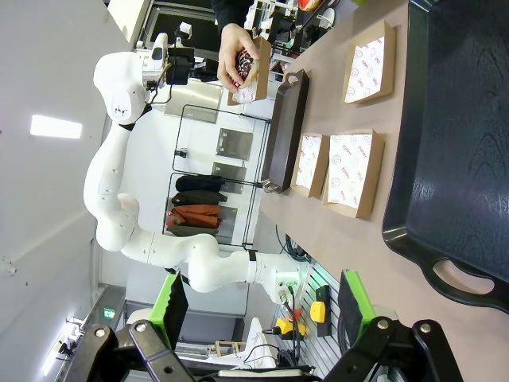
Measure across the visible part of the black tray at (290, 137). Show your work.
Real size ~ 40.8 cm
Edge pixels: (274, 191), (295, 73)
Size in pixels = sqrt((295 - 274)**2 + (191 - 73)**2) = 120 px
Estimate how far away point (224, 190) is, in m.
4.389
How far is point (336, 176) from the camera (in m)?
0.539
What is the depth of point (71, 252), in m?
3.170
